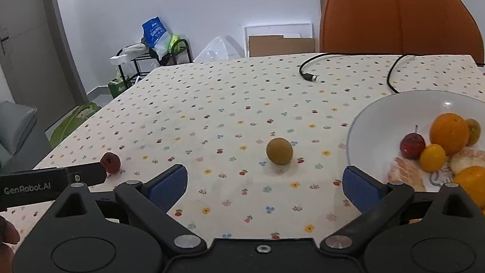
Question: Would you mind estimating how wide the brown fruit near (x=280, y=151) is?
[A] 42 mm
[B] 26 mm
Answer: B

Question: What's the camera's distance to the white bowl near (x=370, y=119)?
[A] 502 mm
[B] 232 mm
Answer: B

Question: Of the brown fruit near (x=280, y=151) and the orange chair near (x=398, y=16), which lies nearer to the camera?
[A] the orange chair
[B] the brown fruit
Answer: B

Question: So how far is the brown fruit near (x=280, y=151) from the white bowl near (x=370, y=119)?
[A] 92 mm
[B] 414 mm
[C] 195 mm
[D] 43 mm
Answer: A

